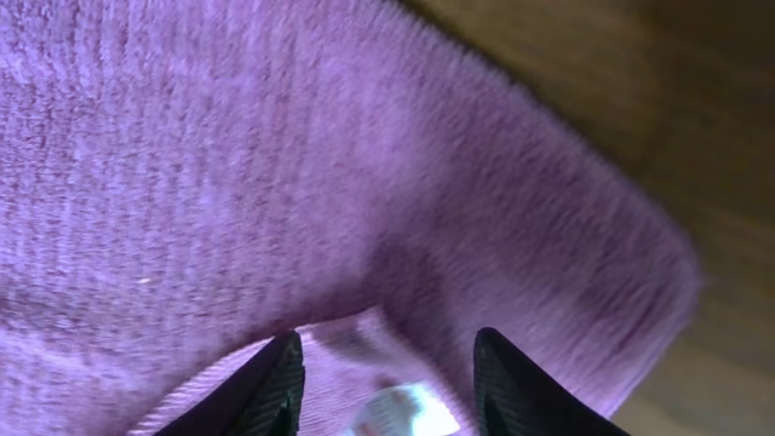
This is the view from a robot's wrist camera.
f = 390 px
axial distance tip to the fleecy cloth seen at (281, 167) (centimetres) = 4.8
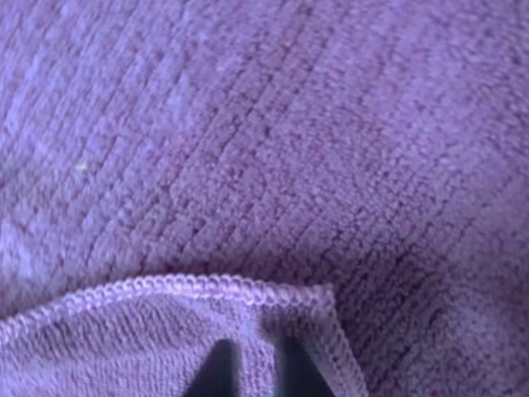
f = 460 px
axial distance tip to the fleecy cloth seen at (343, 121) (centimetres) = 4.3
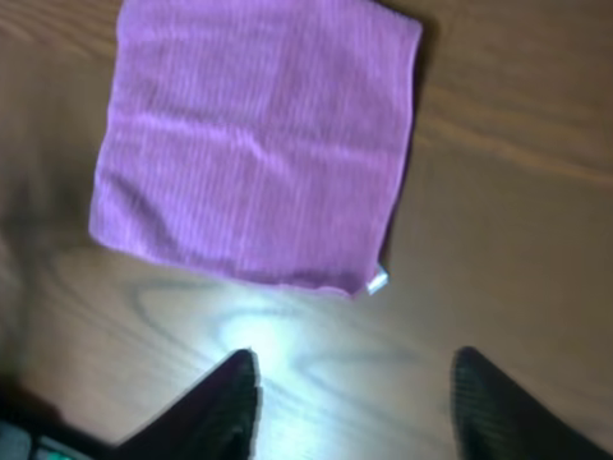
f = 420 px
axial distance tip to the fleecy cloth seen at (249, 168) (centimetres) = 30.6
